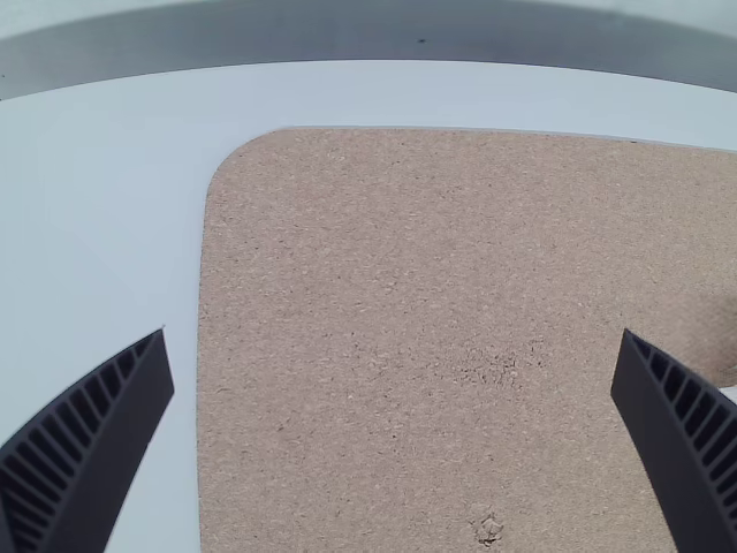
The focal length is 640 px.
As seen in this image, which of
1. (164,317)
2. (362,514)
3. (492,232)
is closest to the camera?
(362,514)

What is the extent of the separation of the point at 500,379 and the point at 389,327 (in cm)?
5.2

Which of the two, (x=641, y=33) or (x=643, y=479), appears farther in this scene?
(x=641, y=33)

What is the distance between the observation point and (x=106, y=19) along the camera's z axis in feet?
1.883

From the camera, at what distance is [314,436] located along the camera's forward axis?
0.254 meters

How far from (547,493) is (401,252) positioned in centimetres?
12.4

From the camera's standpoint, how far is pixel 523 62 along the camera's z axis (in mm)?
689

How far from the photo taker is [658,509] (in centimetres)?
25.3

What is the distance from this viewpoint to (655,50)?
0.651 m

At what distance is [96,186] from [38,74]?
0.510 m

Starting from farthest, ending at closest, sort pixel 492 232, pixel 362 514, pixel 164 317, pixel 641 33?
pixel 641 33 > pixel 492 232 > pixel 164 317 > pixel 362 514

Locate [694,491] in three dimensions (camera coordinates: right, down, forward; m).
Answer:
(0.050, 0.034, 0.090)

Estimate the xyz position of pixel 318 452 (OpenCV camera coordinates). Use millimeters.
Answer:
(-32, 67, 252)

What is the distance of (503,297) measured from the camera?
0.279 meters

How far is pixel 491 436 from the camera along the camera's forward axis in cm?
25.9

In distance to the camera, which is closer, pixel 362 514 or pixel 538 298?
pixel 362 514

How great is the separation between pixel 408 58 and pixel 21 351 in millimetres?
554

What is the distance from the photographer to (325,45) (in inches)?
25.90

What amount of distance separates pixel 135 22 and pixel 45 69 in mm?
155

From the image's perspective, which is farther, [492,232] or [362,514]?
[492,232]

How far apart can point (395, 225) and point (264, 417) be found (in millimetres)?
103

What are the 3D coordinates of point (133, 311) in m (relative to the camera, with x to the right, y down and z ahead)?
(-0.119, 0.011, 0.264)

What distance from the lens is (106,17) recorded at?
1.878 ft
